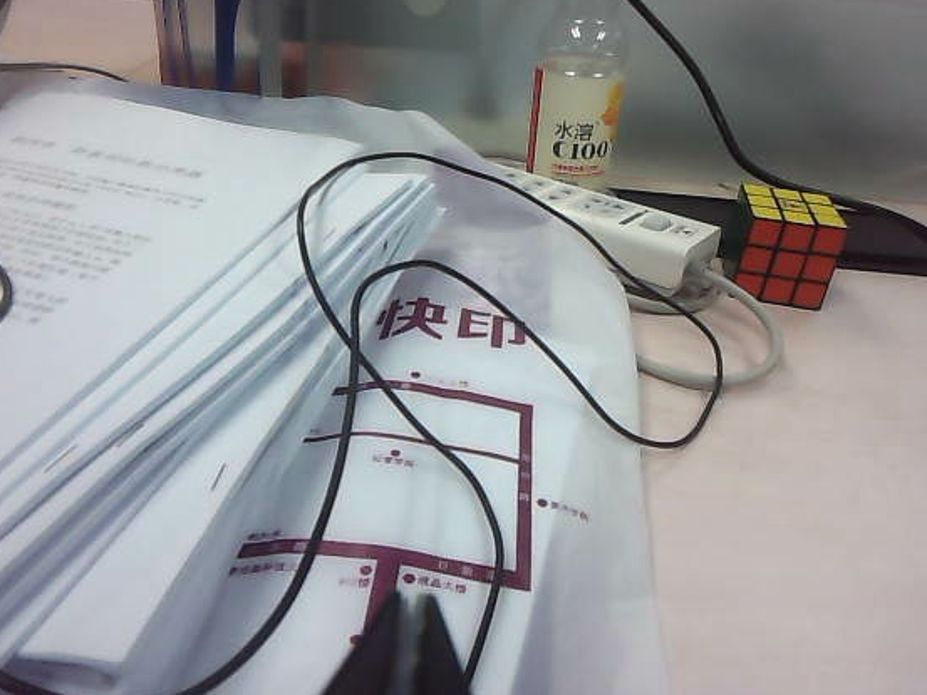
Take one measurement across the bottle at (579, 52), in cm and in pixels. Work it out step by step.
True size ≈ 5.8 cm
Opposite edges: (543, 49), (625, 56)
Apparent size = √((625 - 543)² + (56 - 49)²) = 82 px
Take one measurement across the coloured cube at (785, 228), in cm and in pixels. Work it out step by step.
True size ≈ 7.7 cm
Opposite edges: (774, 301), (792, 189)
Apparent size = √((792 - 774)² + (301 - 189)²) = 113 px
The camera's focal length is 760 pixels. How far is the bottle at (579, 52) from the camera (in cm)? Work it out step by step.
Distance = focal length · true size / apparent size = 760 · 5.8 / 82 = 53.8 cm
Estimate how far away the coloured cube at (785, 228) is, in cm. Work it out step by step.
Distance = focal length · true size / apparent size = 760 · 7.7 / 113 = 51.8 cm
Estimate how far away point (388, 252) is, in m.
0.367
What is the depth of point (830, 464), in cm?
36.4
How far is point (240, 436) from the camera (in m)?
0.250
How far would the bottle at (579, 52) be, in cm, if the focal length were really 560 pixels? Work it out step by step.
Distance = focal length · true size / apparent size = 560 · 5.8 / 82 = 39.6 cm
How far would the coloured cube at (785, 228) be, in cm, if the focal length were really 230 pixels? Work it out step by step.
Distance = focal length · true size / apparent size = 230 · 7.7 / 113 = 15.7 cm
